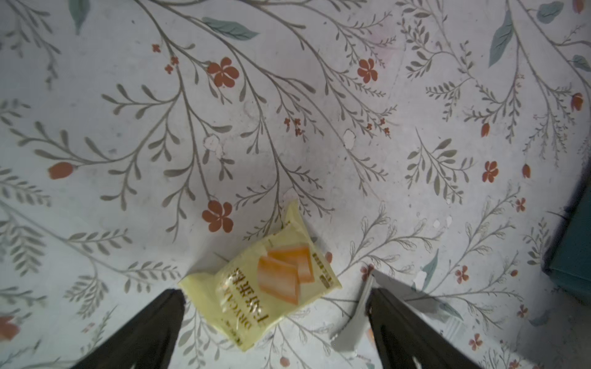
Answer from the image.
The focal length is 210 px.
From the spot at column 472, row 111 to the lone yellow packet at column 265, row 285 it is 183 millimeters.
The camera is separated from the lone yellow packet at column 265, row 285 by 108 millimeters.
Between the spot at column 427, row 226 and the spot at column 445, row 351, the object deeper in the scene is the spot at column 427, row 226.
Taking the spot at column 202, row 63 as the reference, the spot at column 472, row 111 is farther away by 38 millimeters.
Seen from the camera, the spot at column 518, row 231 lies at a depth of 170 millimeters.
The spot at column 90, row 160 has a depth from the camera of 106 millimeters.
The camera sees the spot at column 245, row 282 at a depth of 107 millimeters.
